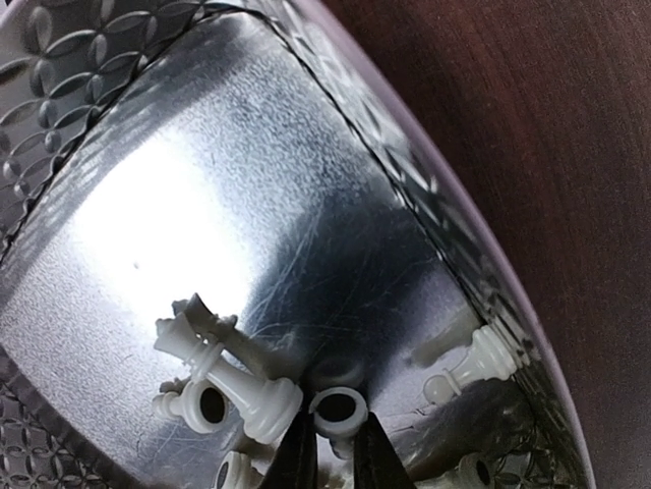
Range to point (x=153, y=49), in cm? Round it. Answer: Maybe 6cm.
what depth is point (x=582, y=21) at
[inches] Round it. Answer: About 3in from the camera.
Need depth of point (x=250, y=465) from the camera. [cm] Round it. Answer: Roughly 9cm from the viewpoint.
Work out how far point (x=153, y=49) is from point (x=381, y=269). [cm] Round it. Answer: They're about 8cm apart.
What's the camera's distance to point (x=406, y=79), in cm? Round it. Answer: Roughly 8cm.
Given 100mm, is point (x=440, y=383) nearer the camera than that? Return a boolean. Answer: true
